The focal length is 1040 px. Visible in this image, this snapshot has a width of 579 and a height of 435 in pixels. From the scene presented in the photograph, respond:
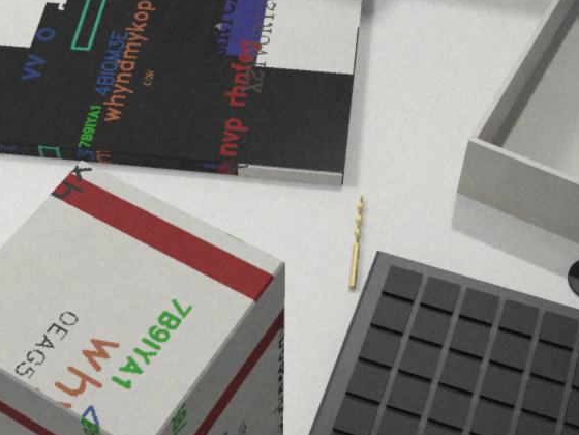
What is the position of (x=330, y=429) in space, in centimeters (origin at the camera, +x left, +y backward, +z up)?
(-1.8, -46.1, -9.4)

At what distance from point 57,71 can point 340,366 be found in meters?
0.249

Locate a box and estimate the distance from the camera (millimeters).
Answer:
(125, 366), 276 millimeters

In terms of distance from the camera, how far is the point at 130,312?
286 millimetres

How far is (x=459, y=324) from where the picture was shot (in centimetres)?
49.0

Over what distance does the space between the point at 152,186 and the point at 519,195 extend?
0.633 ft

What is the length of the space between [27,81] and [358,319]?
24.3 cm

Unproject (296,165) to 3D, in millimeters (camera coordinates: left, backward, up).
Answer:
(-4, -558, 28)

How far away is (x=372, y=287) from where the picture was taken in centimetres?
50.6

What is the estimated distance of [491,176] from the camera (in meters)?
0.536

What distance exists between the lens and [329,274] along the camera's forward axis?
1.728 feet

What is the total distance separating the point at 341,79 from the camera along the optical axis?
1.956 ft

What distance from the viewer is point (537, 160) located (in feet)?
1.868

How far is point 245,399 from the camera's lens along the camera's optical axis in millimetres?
322

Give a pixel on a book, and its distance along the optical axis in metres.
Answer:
(161, 69), 0.599 metres
